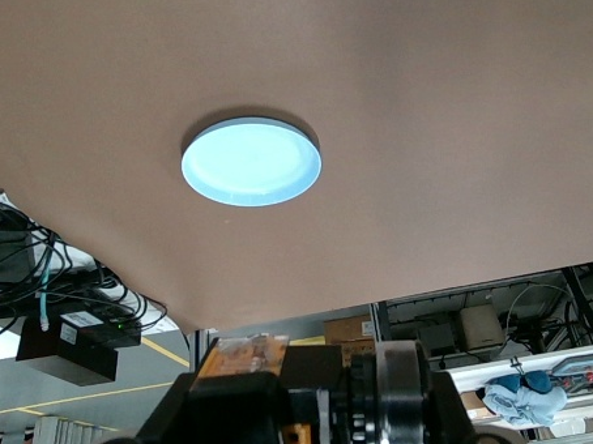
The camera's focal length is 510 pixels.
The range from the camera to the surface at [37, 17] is 49.7 centimeters.
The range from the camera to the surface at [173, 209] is 80.4 centimeters.
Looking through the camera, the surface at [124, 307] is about 107.4 centimeters away.
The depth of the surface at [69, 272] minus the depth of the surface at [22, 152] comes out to 29.0 centimeters.
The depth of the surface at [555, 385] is 200.8 centimeters.
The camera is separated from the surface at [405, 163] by 73.5 centimeters.
